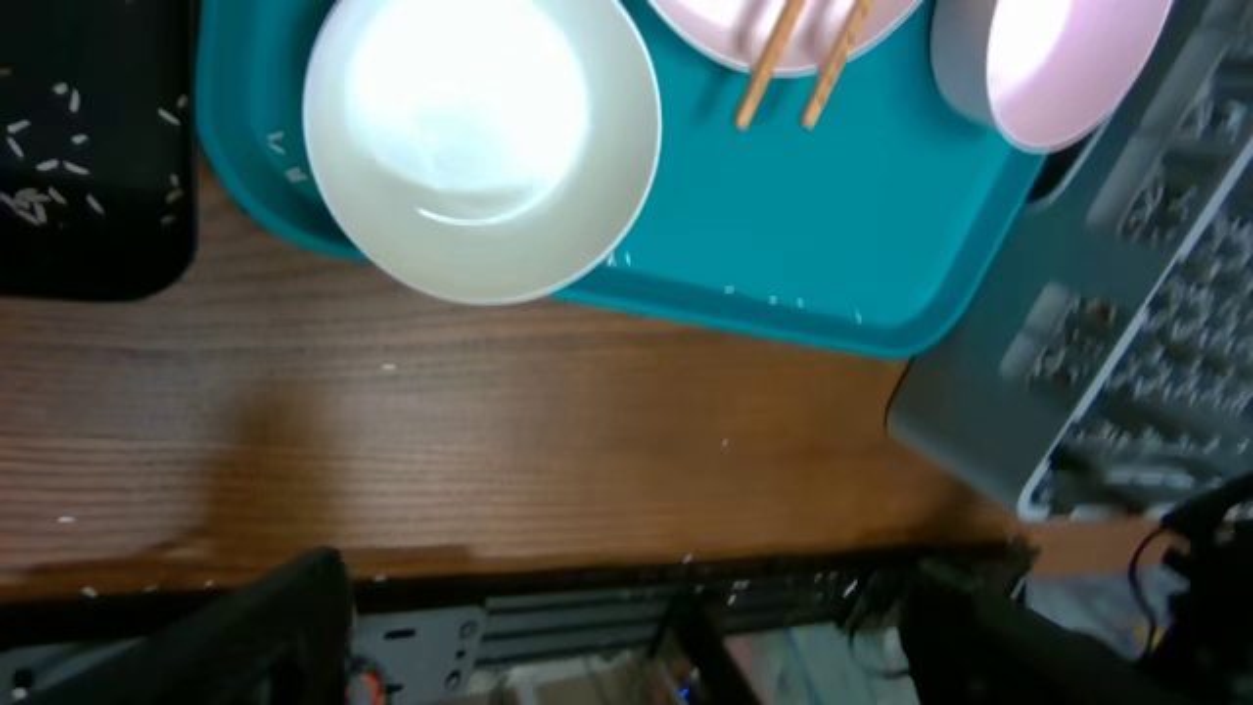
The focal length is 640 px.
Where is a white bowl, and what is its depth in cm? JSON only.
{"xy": [484, 98], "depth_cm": 24.6}
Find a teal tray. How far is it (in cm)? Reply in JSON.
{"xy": [815, 237], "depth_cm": 34.7}
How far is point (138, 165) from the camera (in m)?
0.22
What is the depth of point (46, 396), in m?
0.24
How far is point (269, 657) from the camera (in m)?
0.07
